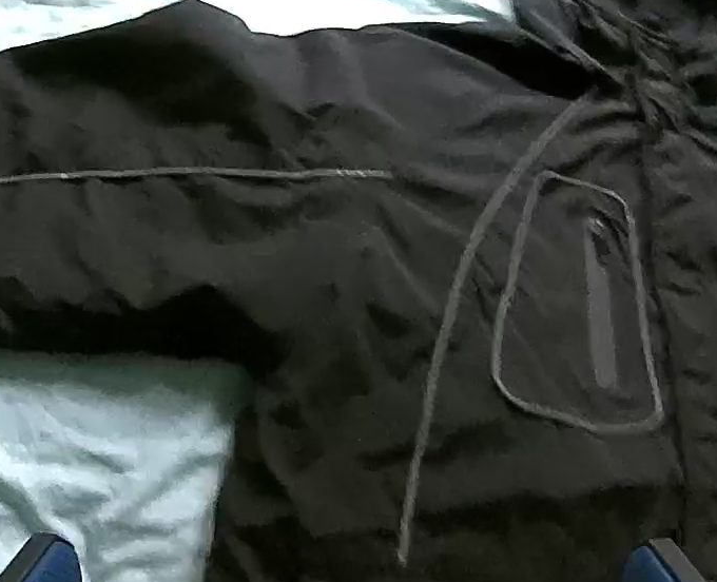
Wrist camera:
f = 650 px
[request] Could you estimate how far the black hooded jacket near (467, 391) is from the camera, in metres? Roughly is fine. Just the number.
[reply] 0.32
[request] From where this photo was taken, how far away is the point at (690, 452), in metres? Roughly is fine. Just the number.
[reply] 0.33
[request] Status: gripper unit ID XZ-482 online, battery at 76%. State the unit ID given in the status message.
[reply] XZ-482
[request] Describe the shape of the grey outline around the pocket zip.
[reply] It is a closed, rounded, four-sided shape that is narrower at the top than at the bottom.
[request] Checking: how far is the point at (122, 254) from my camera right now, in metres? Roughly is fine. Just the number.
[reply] 0.31
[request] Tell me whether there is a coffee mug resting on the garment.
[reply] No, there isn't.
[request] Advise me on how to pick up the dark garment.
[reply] Pinch a fold of the fabric gently and lift slowly, avoiding snagging the zip.
